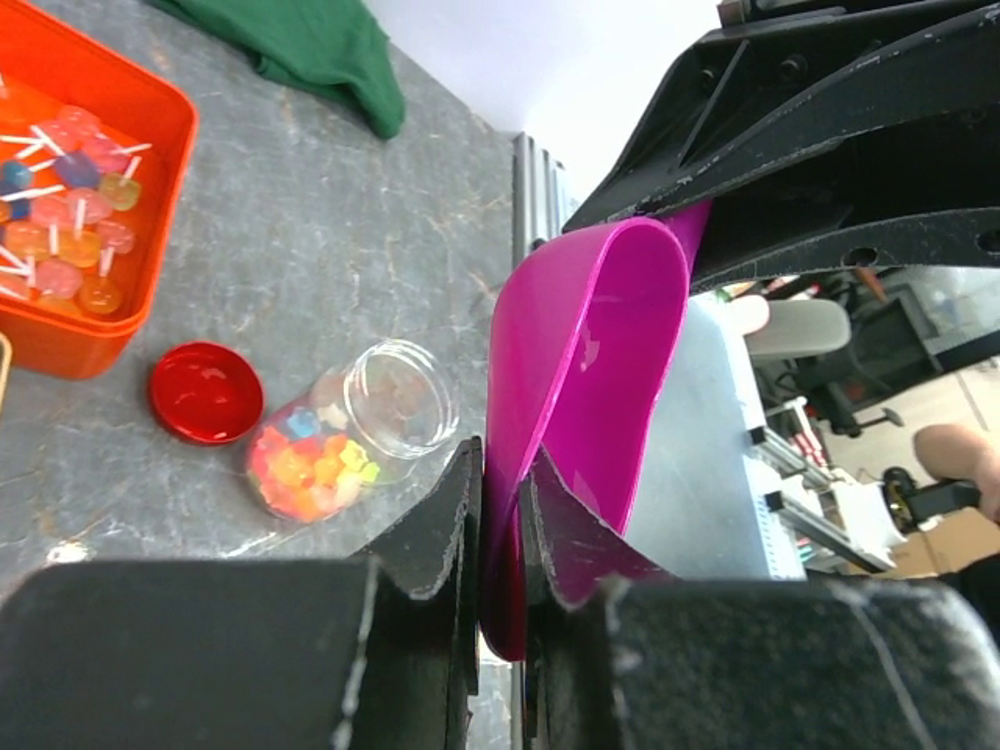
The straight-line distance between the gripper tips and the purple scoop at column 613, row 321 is 6.5 cm.
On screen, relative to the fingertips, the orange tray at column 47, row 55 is higher.
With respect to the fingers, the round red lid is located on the left.
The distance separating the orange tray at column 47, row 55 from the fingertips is 39.2 cm.
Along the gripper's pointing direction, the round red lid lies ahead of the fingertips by 14.9 cm.
